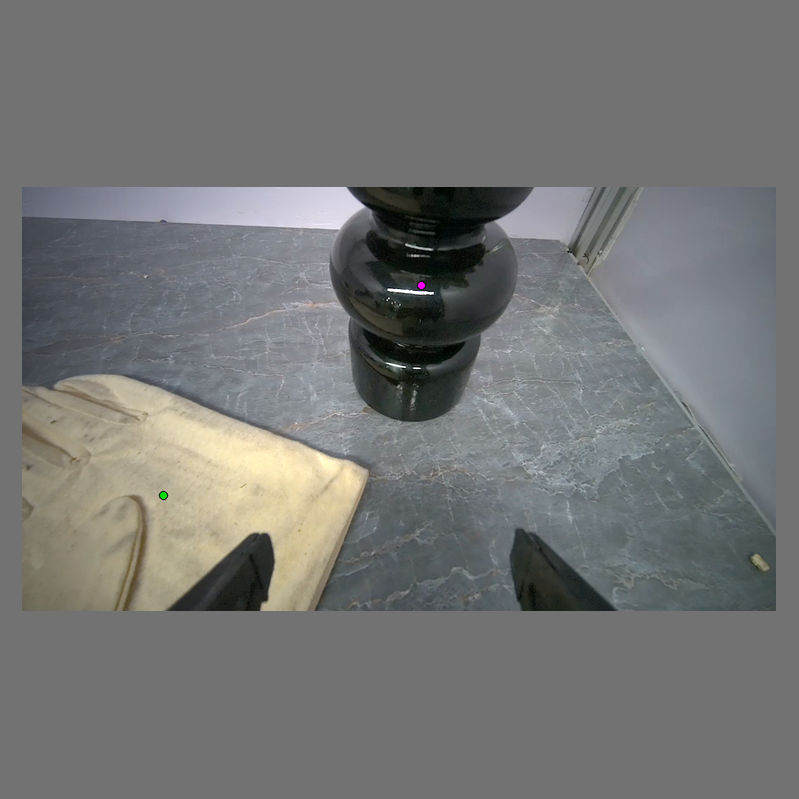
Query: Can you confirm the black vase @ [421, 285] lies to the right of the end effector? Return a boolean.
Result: True
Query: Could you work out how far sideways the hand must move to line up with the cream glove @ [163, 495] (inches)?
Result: Left: 5.0 in.
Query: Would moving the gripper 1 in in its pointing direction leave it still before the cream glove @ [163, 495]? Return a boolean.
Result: True
